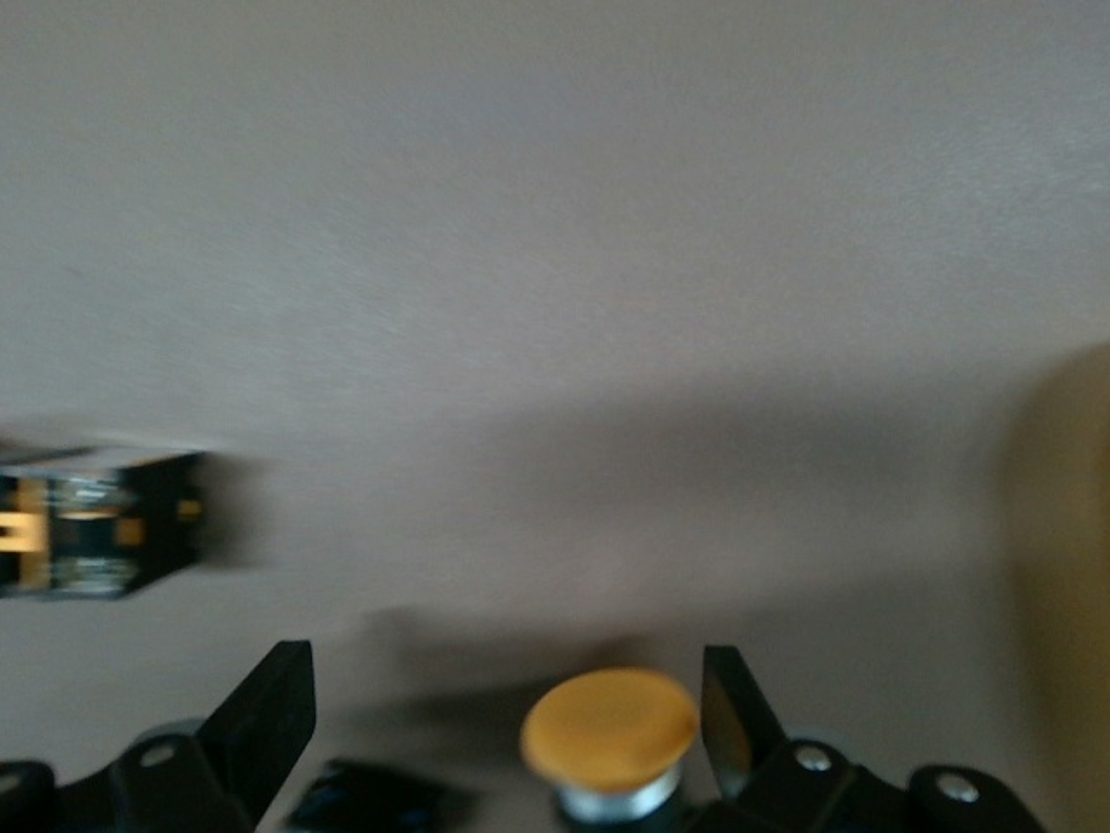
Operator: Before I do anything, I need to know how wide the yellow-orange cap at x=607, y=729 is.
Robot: About 2.8 centimeters
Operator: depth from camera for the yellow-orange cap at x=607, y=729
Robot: About 15.0 centimeters
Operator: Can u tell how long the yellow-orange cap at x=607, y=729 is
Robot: About 3.9 centimeters
